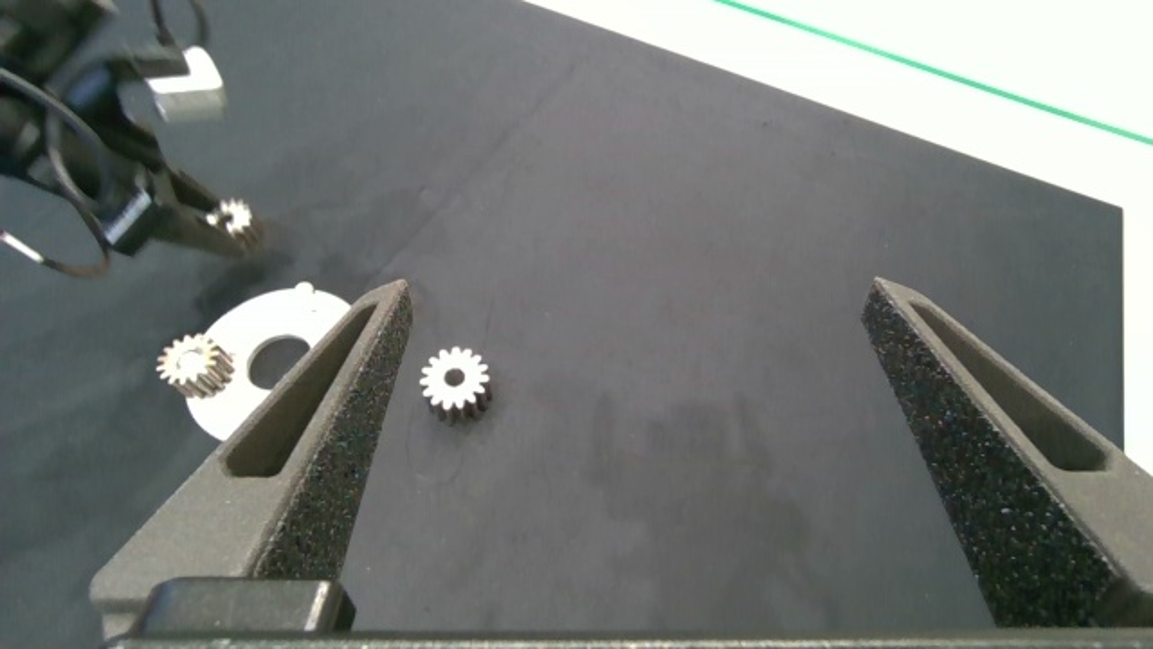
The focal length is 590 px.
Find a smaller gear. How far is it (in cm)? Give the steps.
Pixel: (458, 393)
Edges: (423, 389), (489, 378)
Apparent size = √((489 − 423)² + (389 − 378)²) = 67 px
Actual size ≈ 4.9 cm
Distance from the camera = focal length × actual size / apparent size = 590 × 4.9 / 67 = 43.1 cm
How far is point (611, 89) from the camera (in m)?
0.671
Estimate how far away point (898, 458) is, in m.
0.452
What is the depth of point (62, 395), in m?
0.446
